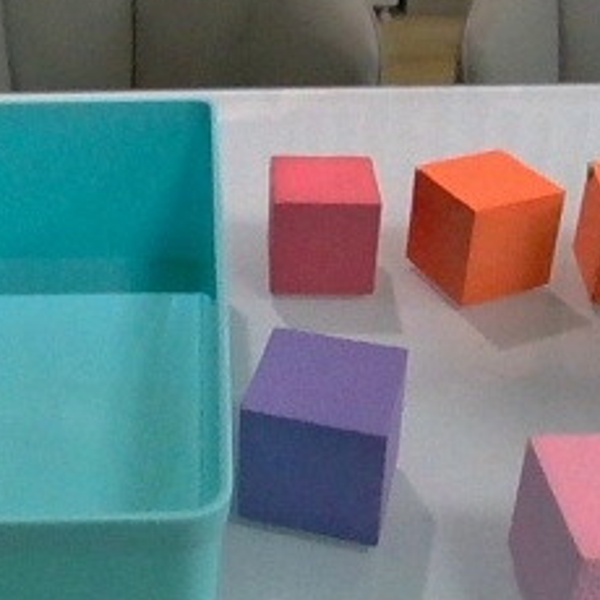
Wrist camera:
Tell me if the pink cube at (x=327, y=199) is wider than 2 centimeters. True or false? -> True.
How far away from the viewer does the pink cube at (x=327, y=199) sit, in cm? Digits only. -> 56.1
